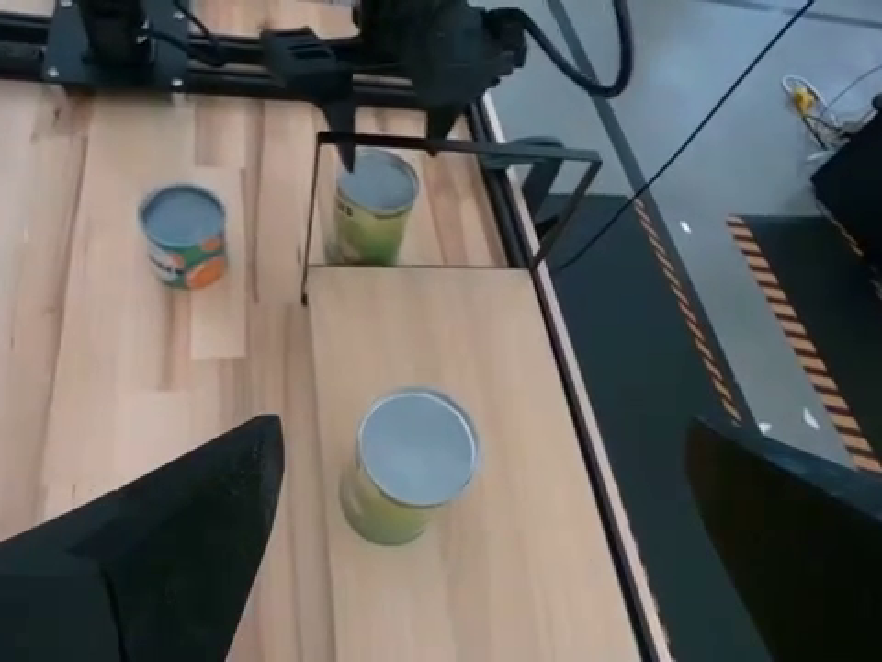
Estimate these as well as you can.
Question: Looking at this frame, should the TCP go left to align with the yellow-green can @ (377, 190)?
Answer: Yes.

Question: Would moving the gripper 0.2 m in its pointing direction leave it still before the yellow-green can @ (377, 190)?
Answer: Yes.

